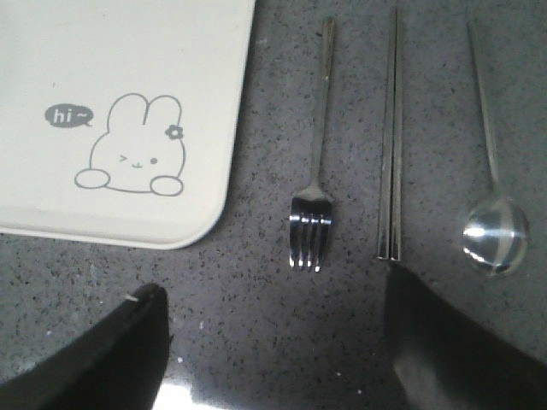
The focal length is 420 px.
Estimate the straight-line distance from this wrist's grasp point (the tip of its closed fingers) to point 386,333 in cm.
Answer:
3.0

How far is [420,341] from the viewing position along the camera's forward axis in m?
0.094

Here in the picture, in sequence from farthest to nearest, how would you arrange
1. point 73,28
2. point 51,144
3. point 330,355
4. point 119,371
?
1. point 73,28
2. point 51,144
3. point 330,355
4. point 119,371

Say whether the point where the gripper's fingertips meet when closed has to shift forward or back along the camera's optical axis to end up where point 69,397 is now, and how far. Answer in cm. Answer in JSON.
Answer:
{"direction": "back", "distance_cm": 5.1}

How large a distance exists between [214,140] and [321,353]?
14.3cm

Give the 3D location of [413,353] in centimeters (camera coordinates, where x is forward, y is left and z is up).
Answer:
(9.9, -3.3, -3.7)

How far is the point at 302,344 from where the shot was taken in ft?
0.762

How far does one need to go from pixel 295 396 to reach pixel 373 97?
0.190 m

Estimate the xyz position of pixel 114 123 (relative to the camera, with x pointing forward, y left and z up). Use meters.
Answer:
(0.277, 0.103, 0.047)

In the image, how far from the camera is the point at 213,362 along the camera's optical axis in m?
0.230

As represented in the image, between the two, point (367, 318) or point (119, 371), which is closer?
point (119, 371)

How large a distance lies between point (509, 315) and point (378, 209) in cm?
9.1

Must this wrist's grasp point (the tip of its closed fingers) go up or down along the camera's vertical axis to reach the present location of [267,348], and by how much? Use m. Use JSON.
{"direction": "down", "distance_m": 0.053}

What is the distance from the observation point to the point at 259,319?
0.237 m

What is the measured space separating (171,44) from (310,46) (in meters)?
0.098

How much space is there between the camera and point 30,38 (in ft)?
0.985

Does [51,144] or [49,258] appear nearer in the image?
[49,258]

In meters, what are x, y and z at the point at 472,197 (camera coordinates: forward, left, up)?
(0.258, -0.123, -0.002)

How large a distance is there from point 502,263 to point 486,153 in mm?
70

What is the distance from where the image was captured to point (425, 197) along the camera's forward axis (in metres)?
0.259

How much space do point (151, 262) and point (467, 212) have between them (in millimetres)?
191

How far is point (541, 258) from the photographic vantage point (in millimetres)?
246

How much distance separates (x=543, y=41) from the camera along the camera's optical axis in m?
0.297

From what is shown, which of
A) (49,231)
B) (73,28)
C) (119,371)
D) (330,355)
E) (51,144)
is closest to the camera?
(119,371)

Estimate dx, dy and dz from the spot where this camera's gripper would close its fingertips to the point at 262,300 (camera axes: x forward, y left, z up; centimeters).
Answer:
(12.4, 0.8, -2.8)

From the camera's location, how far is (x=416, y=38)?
0.980 ft

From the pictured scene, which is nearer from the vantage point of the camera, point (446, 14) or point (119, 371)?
point (119, 371)
